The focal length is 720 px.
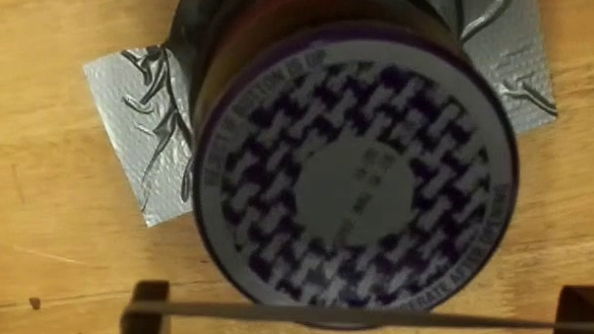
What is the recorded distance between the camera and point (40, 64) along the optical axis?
27.2 centimetres

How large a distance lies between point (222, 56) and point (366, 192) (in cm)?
5.5

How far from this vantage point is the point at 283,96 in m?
0.15

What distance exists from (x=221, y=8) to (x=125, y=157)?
80 millimetres

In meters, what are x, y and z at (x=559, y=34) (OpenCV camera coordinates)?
(0.095, -0.048, 0.279)

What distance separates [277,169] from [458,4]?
0.471 feet

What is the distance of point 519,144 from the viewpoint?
11.52 inches

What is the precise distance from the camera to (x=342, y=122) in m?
0.15

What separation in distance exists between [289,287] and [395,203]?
0.03 m

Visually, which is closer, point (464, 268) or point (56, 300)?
point (464, 268)

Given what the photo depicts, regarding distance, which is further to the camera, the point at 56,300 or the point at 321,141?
the point at 56,300

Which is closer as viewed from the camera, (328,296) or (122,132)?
(328,296)

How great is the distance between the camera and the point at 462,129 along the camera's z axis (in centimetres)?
15.4

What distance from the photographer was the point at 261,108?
0.15 meters

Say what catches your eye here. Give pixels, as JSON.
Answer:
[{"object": "rubber band", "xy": [234, 310]}]

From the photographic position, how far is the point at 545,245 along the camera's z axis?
12.13 inches

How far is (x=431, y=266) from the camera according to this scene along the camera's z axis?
6.37 inches

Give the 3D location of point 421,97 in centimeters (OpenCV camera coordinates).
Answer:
(2.5, -1.4, 15.2)
